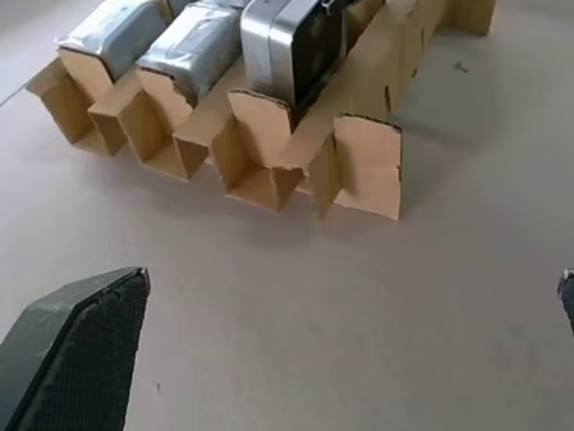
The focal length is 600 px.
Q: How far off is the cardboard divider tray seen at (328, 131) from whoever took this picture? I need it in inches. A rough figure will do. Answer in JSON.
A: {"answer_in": 9}
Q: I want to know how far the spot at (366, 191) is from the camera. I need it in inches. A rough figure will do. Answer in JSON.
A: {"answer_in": 9}
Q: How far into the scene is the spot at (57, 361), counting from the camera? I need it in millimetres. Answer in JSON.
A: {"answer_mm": 68}
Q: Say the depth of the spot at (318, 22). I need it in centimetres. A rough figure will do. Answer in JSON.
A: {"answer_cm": 23}
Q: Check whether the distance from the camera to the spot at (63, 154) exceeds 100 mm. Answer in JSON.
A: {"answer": true}
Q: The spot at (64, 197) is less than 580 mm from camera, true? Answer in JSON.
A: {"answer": true}
